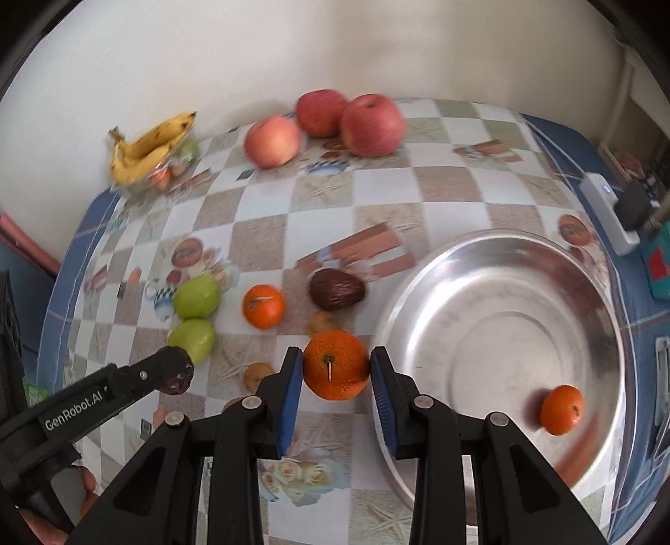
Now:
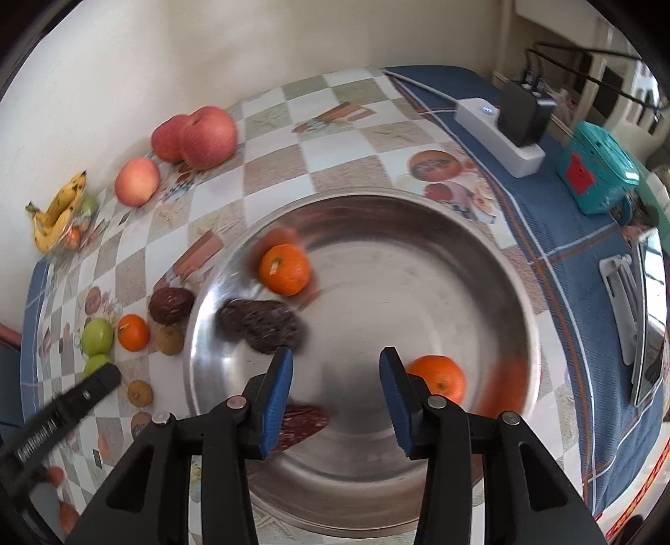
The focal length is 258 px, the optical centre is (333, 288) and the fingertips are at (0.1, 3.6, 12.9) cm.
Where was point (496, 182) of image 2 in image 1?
[608, 256]
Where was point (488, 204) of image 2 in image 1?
[603, 275]
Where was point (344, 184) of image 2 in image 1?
[514, 224]
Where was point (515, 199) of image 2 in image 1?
[618, 274]
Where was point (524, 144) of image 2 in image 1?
[628, 229]
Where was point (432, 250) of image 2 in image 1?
[569, 303]
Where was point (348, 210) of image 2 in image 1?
[526, 252]
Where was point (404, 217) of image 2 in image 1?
[558, 271]
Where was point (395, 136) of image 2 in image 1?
[547, 193]
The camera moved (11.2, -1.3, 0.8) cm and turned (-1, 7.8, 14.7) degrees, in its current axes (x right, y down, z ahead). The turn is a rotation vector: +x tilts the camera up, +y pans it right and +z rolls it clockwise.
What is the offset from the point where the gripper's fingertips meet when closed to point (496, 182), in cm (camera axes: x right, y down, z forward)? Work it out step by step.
In image 1: (608, 256)
Lens distortion: too large to triangulate
Depth by eye ≈ 18.4 cm
Right of the camera ≈ 14.6 cm
Down from the camera ≈ -9.5 cm
Offset = (right, down, depth) - fingertips = (14.6, -9.5, 18.4) - (0.1, 3.6, 12.9) = (14.5, -13.1, 5.5) cm
Between the fingers? no
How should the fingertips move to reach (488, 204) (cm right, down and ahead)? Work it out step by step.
In image 1: (603, 275)
Lens distortion: too large to triangulate
Depth by eye ≈ 17.9 cm
Right of the camera ≈ 12.9 cm
Down from the camera ≈ -7.0 cm
Offset = (right, down, depth) - fingertips = (12.9, -7.0, 17.9) - (0.1, 3.6, 12.9) = (12.8, -10.6, 5.0) cm
Between the fingers? no
